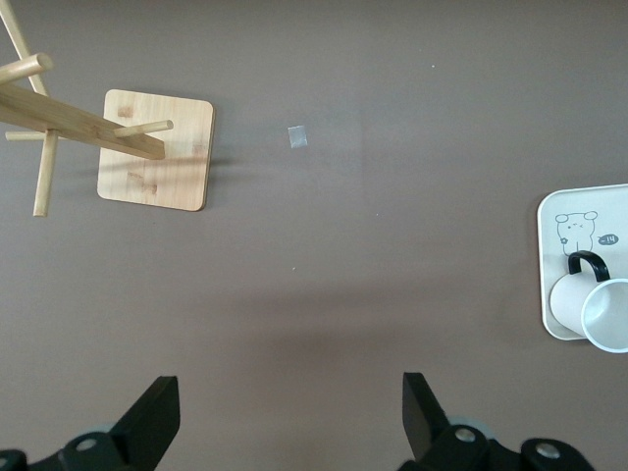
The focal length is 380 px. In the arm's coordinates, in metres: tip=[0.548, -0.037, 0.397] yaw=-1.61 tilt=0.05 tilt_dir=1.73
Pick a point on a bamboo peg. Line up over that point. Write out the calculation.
Bamboo peg: pixel (49, 152)
Where the gripper would land: (325, 254)
Offset right in the picture ≈ -0.239 m
Offset up in the picture ≈ 0.128 m
Picture right, in the arm's axes = (cos(yaw), sin(yaw)) = (cos(-1.61), sin(-1.61)) = (-0.039, -0.999)
Picture up, in the arm's axes = (-sin(yaw), cos(yaw)) = (0.999, -0.039)
Move = offset right × picture right + offset up × picture up = -0.239 × (-0.039, -0.999) + 0.128 × (0.999, -0.039) = (0.137, 0.234) m
Goal = tip + move = (0.548, -0.037) + (0.137, 0.234) = (0.685, 0.197) m
Length of the move = √(0.137² + 0.234²) = 0.271 m
Lined up to begin with (within 0.02 m)? 0.271 ≥ 0.02, so no
